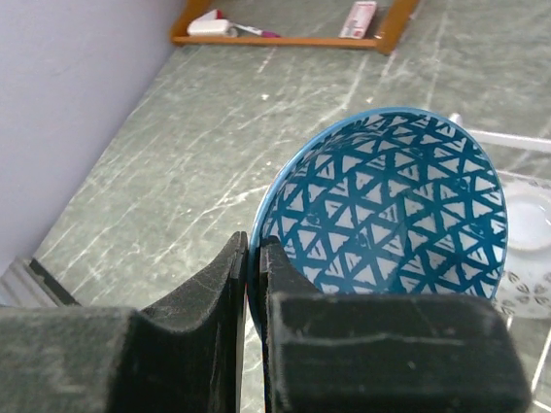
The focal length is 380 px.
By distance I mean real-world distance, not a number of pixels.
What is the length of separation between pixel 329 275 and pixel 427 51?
1.460 ft

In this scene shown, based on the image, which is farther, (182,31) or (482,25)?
(182,31)

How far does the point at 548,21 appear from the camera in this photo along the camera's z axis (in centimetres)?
45.1

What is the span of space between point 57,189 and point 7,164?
0.337 feet

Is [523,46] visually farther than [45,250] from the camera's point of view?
No

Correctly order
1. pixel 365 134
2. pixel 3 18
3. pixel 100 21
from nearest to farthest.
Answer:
pixel 365 134 < pixel 3 18 < pixel 100 21

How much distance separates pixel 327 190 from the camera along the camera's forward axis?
0.597 ft

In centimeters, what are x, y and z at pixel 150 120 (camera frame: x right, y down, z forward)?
(-24.8, -16.9, 74.8)

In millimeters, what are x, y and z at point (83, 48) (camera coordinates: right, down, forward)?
(-369, -303, 714)

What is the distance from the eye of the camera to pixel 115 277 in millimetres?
597

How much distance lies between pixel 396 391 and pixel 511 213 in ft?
1.006

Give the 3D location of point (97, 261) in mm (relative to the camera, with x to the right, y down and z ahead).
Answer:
(-296, 92, 633)

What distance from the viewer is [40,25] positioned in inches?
25.64

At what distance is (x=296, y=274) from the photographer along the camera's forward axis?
100mm

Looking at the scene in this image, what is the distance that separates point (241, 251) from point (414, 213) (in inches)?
4.57

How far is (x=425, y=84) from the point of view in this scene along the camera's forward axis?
0.493 m

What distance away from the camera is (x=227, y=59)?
71.9 cm

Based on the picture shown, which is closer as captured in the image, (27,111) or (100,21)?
(27,111)

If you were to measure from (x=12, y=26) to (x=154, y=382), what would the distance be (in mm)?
796

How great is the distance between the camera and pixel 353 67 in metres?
0.562

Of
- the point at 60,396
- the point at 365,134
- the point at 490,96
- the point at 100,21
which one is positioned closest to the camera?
the point at 60,396

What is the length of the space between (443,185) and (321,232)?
0.064 metres

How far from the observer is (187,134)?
2.212ft
